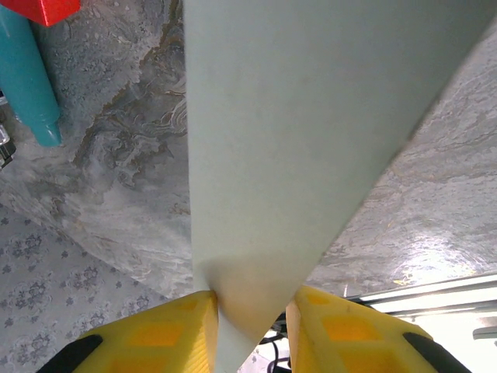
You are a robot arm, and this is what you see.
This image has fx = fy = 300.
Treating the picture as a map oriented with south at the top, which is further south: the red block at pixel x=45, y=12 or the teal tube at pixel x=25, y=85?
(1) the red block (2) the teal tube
(1)
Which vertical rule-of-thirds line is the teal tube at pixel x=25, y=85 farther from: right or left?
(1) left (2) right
(2)
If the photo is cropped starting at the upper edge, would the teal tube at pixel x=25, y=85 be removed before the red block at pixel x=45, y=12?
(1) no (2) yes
(1)
